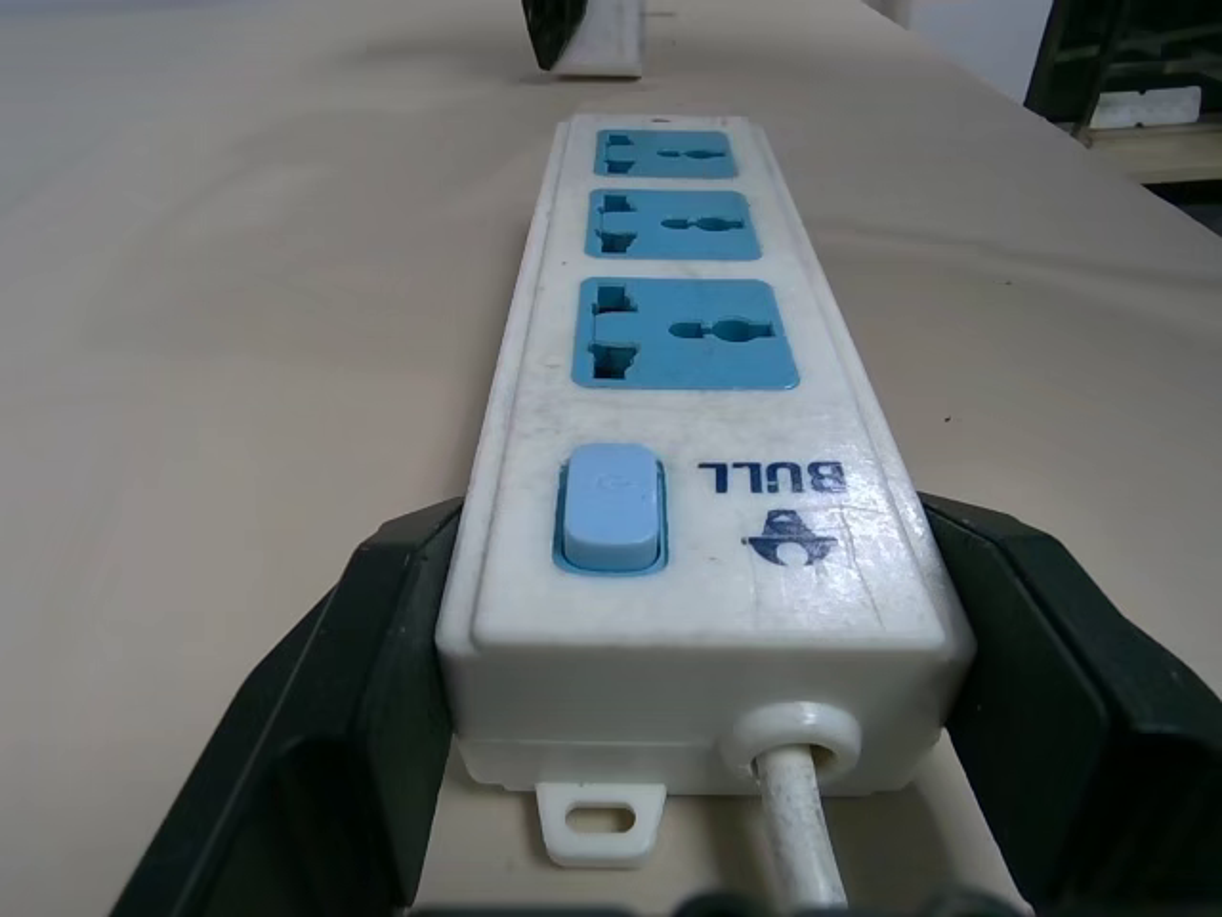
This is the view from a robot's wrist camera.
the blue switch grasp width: 1.2 cm
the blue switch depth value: 8.4 cm
